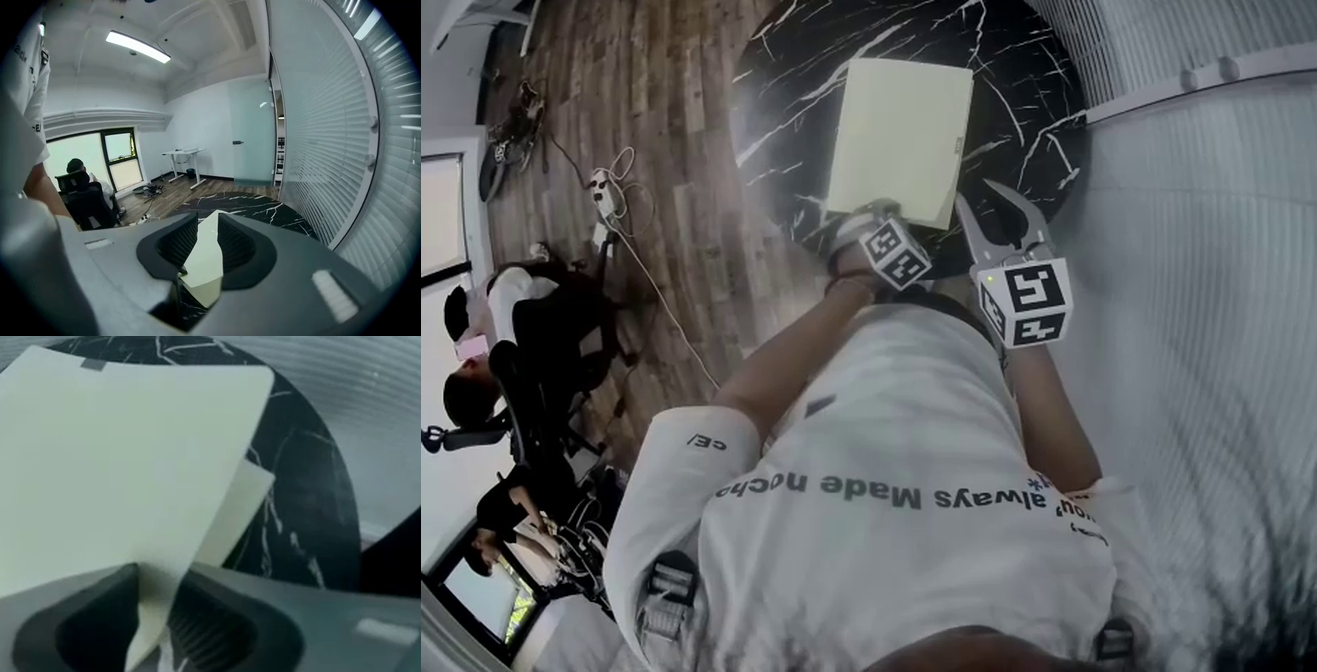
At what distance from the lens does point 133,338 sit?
36.2cm

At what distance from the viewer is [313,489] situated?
23.1 cm

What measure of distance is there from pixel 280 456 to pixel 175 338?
0.332 meters

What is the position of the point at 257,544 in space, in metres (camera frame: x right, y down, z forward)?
(0.042, 0.036, 0.206)

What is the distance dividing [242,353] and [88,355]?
0.312 m

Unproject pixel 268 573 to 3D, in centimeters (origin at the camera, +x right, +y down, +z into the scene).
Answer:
(5.1, 6.0, 19.7)

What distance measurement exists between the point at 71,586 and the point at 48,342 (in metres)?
0.811

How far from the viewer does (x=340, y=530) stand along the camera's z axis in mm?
215

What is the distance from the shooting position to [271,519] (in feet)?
0.706

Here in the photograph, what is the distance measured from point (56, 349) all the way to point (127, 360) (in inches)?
9.58

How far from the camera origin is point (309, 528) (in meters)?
0.214

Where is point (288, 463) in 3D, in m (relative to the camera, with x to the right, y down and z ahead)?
(0.087, -0.042, 0.244)

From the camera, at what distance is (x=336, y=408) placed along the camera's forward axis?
51.0 centimetres

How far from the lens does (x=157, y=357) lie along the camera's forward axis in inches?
12.87

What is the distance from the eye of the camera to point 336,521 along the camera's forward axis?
218 millimetres

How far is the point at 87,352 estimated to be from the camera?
337 mm

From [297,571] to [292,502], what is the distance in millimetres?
65
